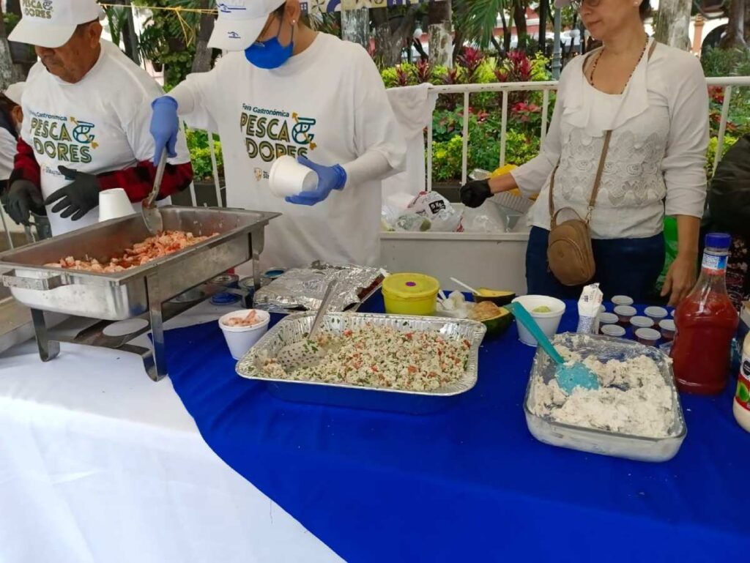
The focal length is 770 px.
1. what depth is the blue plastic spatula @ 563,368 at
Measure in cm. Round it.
Approximately 144 cm.
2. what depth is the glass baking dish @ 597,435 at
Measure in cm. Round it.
Approximately 127 cm.
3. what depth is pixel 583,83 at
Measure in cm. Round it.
Approximately 206 cm.
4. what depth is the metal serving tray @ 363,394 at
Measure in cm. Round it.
Approximately 142 cm.
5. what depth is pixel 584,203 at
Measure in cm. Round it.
Approximately 208 cm.
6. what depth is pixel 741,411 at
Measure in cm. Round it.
Approximately 134 cm.
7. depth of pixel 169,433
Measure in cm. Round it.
Approximately 144 cm.
